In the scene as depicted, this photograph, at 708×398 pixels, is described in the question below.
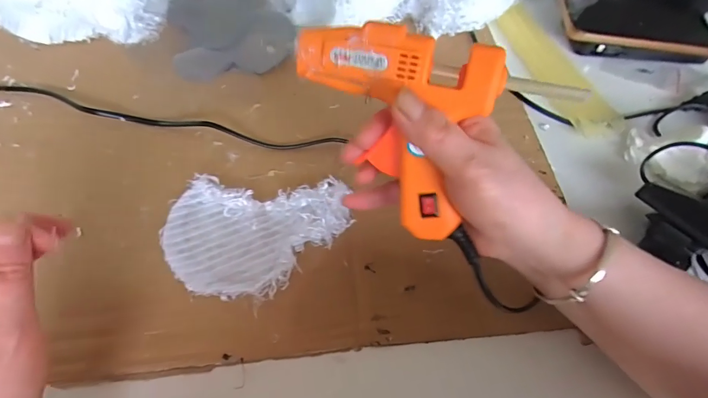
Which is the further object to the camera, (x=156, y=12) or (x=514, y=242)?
(x=156, y=12)

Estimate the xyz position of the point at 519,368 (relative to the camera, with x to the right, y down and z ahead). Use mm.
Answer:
(158, 162, 368)

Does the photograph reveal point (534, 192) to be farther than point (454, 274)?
No

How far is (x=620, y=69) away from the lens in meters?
0.456

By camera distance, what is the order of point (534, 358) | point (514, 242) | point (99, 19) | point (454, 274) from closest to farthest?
point (514, 242)
point (454, 274)
point (534, 358)
point (99, 19)

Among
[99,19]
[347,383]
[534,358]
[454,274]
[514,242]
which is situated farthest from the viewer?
[347,383]

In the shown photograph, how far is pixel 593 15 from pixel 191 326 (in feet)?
2.294

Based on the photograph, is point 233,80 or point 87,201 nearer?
point 87,201

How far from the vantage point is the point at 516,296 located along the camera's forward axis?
0.811 feet

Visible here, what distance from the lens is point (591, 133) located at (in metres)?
0.378

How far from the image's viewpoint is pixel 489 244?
0.228 meters

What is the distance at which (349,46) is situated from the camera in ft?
0.673

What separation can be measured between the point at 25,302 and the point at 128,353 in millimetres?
88

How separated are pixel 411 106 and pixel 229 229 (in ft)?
0.586

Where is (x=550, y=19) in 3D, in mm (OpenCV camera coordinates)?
(247, -226, 485)

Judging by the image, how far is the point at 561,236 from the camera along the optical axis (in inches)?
8.35

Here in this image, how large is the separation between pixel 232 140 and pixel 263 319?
16.2 cm

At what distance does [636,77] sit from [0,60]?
681 mm

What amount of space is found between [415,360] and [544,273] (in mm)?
261

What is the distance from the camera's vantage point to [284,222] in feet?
0.989

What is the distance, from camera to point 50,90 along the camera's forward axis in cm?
35.9

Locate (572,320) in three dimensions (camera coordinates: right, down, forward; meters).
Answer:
(0.137, 0.076, 0.243)

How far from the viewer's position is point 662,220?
12.02 inches
